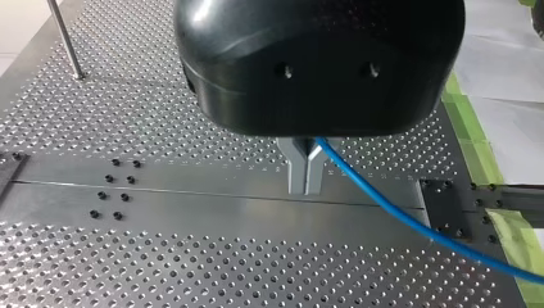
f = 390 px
The image puts the point at x=3, y=50 at a depth of 1.755 meters.
The image puts the point at x=257, y=226 at a depth of 0.516 meters.
The image puts the point at x=48, y=205 at a depth of 0.516 meters.
